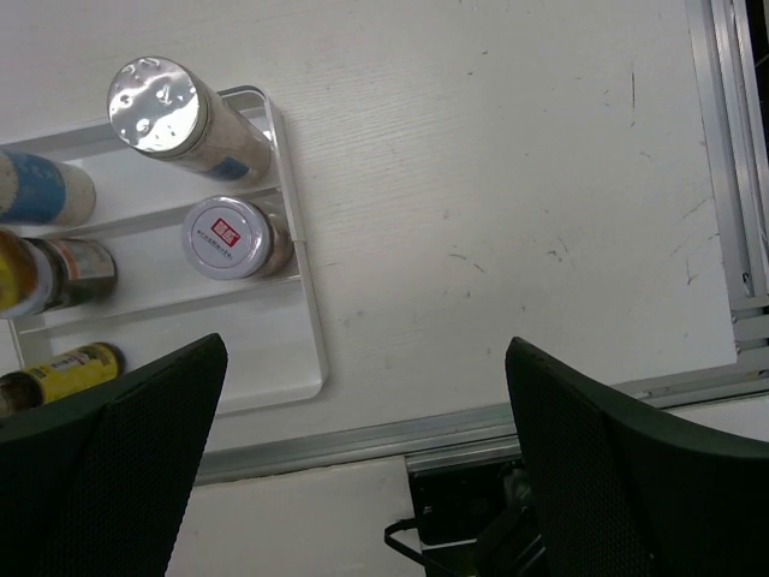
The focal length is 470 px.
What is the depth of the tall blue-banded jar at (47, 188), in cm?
38.8
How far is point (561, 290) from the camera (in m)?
0.424
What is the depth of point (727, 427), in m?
0.422
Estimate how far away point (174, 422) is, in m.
0.114
